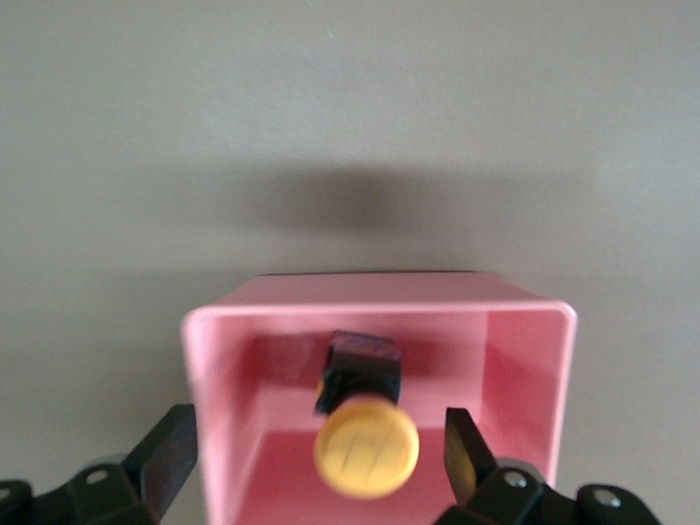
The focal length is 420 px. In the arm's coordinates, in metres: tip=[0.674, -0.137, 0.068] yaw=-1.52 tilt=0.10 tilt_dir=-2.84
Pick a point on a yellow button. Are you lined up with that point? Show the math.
Yellow button: pixel (366, 446)
Going straight down, the gripper lands at: (324, 418)
Gap right in the image ≈ 0.015 m
Gap up in the image ≈ -0.007 m
Image right, in the arm's axes = (cos(yaw), sin(yaw)) = (cos(-1.52), sin(-1.52)) = (0.051, -0.999)
Image up, in the arm's axes = (-sin(yaw), cos(yaw)) = (0.999, 0.051)
Move = gap right × image right + gap up × image up = 0.015 × (0.051, -0.999) + (-0.007) × (0.999, 0.051) = (-0.006, -0.015) m
Target = tip + move = (0.674, -0.137) + (-0.006, -0.015) = (0.668, -0.152) m
Distance to move = √((-0.006)² + (-0.015)²) = 0.016 m
Lined up (within 0.02 m)? 0.016 < 0.02, so yes
